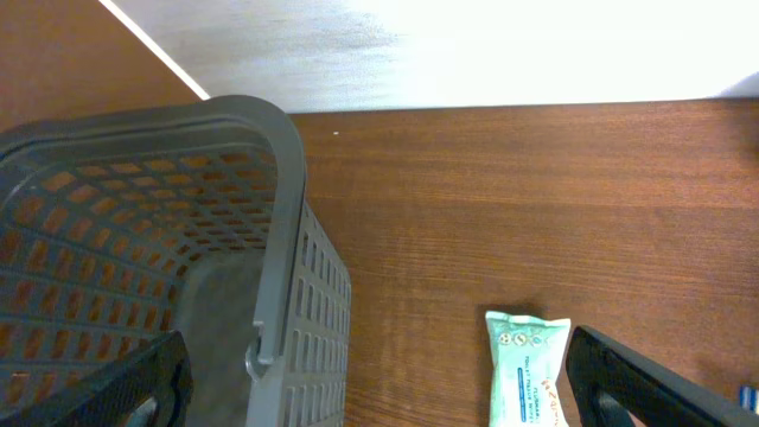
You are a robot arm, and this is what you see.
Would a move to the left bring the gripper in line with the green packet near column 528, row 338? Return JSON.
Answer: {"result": false}
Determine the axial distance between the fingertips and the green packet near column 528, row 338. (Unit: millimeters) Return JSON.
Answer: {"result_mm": 229}
